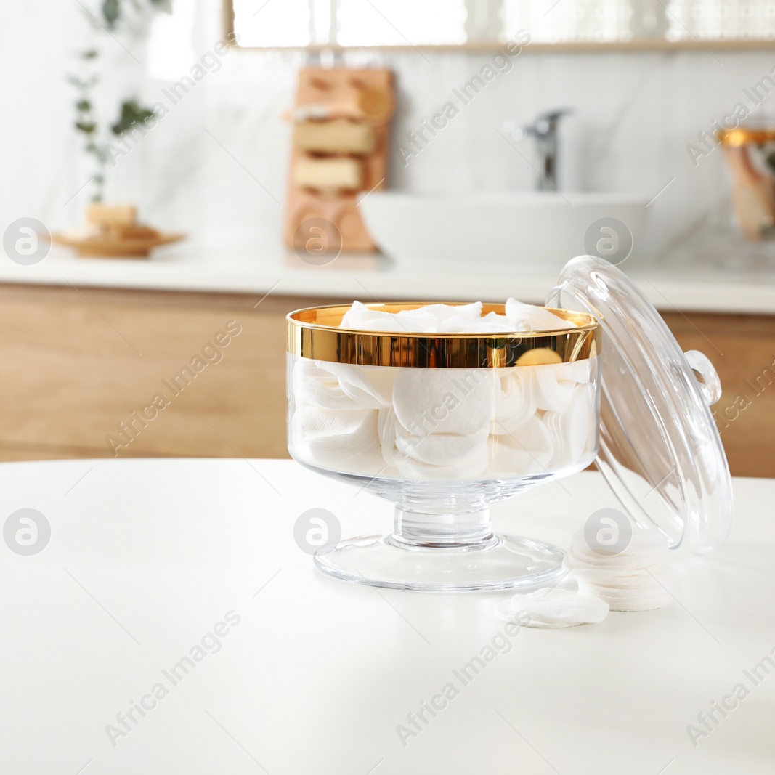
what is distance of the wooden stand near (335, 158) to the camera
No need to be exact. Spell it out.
Two hundred fourteen centimetres.
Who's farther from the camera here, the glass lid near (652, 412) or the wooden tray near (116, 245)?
The wooden tray.
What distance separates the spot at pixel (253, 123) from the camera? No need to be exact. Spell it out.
Two hundred twenty-one centimetres.
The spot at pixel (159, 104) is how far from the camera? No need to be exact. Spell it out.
Two hundred twenty-three centimetres.
